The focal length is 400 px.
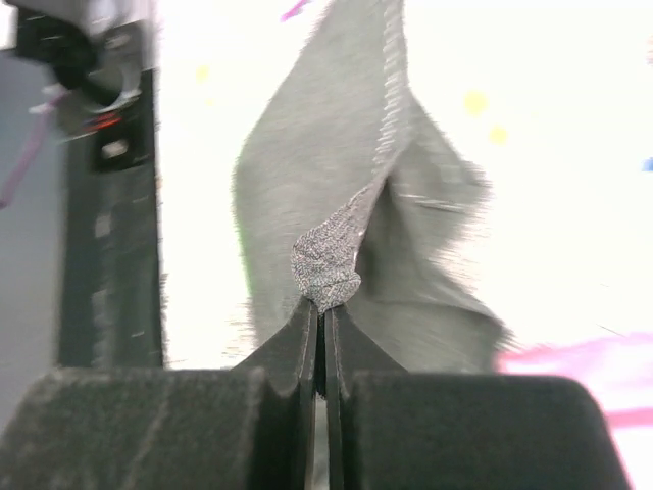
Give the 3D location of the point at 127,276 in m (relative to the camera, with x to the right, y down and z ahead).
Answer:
(-0.210, 0.028, 0.420)

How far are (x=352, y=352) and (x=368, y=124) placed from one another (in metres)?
0.349

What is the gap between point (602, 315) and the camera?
0.322 metres

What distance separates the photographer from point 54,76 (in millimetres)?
395

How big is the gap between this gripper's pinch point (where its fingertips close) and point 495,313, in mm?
241

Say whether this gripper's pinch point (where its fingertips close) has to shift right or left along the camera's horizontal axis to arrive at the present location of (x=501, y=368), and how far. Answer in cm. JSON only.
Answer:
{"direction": "right", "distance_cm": 13.8}

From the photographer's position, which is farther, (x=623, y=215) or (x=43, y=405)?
(x=623, y=215)

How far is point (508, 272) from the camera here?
1.131 feet

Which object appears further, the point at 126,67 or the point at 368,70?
the point at 126,67

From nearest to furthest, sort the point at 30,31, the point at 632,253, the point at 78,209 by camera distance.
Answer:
the point at 632,253, the point at 30,31, the point at 78,209

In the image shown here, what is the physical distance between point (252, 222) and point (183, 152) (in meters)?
0.122

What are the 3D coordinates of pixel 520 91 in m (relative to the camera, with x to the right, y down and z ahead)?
(0.186, -0.152, 0.381)

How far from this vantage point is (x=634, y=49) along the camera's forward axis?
36.8 centimetres

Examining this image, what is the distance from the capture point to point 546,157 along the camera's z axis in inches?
14.22

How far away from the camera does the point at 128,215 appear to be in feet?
1.435

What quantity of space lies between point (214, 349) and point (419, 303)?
197 mm

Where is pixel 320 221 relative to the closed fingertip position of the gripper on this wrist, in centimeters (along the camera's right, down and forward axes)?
(-0.4, -4.6, 23.7)

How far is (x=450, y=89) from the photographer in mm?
396

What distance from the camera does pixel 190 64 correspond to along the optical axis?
1.540 feet

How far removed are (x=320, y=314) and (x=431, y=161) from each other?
0.986 ft

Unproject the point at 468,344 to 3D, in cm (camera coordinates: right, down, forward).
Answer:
(12.0, 8.0, 33.8)

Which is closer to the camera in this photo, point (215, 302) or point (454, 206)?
point (454, 206)

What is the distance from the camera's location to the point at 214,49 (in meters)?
0.467

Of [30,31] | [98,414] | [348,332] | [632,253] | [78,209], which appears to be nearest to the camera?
[98,414]

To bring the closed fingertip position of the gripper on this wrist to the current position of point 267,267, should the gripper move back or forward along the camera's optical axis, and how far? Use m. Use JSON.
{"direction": "forward", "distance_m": 0.239}

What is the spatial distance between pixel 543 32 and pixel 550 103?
80mm

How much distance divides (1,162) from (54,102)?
10.0 cm
